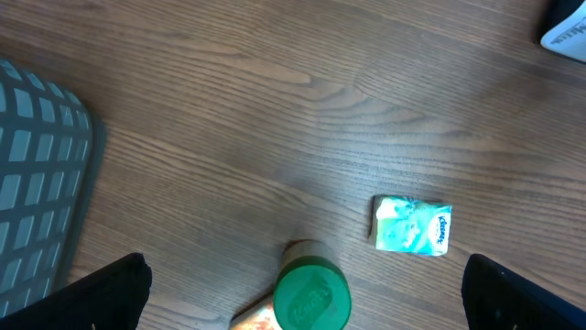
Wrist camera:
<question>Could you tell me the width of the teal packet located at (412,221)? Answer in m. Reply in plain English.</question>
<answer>The estimated width of the teal packet located at (412,221) is 0.053 m.</answer>
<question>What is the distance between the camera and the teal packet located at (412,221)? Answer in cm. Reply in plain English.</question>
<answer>From the viewpoint of this photo, the teal packet located at (412,221) is 29.4 cm away.</answer>
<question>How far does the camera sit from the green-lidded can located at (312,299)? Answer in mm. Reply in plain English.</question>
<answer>The camera is separated from the green-lidded can located at (312,299) by 239 mm.</answer>
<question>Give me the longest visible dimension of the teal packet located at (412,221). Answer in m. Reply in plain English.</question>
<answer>End to end, the teal packet located at (412,221) spans about 0.074 m.</answer>
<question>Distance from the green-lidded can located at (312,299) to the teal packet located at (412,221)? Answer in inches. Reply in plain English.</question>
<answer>The Euclidean distance from the teal packet located at (412,221) to the green-lidded can located at (312,299) measures 5.0 in.</answer>
